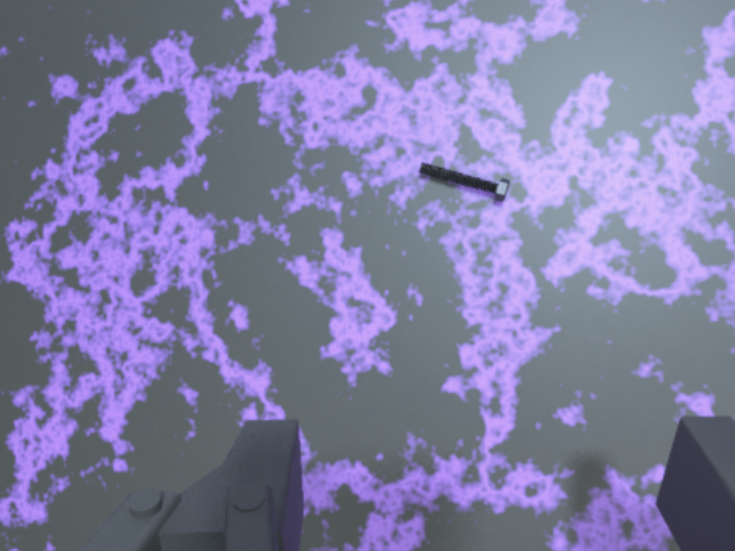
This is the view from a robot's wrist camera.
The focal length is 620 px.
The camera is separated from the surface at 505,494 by 0.19 metres.
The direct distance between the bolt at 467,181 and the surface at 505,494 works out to 0.10 metres.
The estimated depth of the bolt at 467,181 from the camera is 0.19 metres.
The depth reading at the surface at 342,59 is 0.21 metres.
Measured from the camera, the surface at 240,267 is 0.21 metres away.
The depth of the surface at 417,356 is 0.20 metres.
